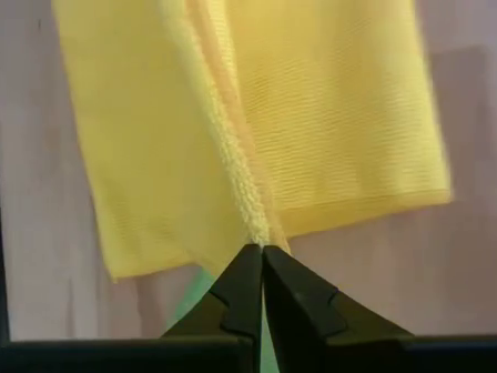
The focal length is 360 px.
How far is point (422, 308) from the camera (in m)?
0.154
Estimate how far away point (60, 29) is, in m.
0.209
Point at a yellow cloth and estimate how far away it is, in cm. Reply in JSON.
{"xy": [257, 132], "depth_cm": 16.3}
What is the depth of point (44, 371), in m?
0.035
